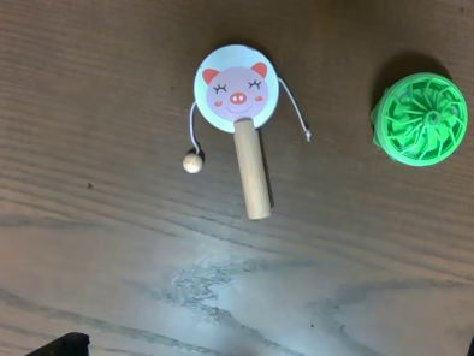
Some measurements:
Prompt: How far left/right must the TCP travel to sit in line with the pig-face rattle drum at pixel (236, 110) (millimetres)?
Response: 21 mm to the left

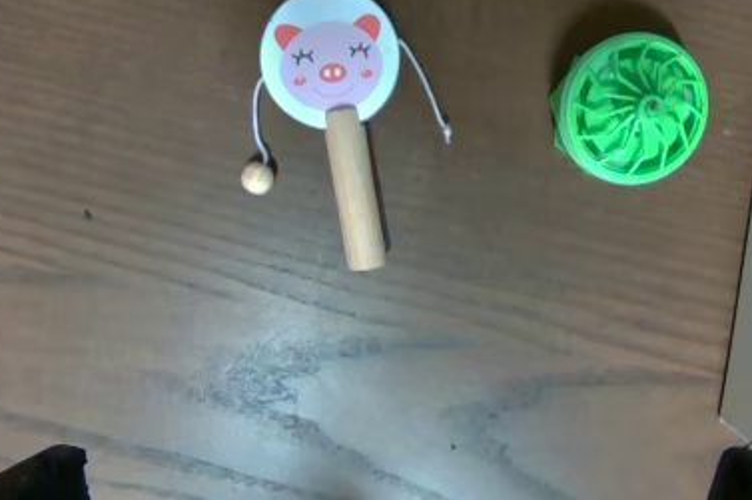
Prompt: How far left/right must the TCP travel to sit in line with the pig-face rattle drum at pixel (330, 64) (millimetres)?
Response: 21 mm to the left

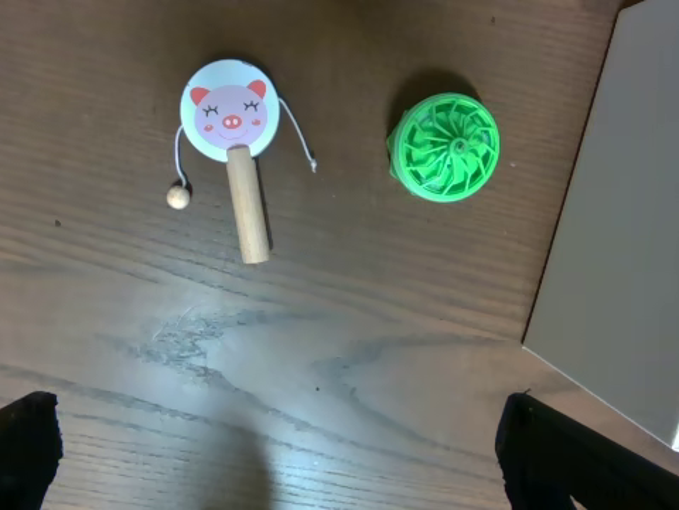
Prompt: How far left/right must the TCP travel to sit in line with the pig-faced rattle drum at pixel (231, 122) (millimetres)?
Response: 20 mm to the left

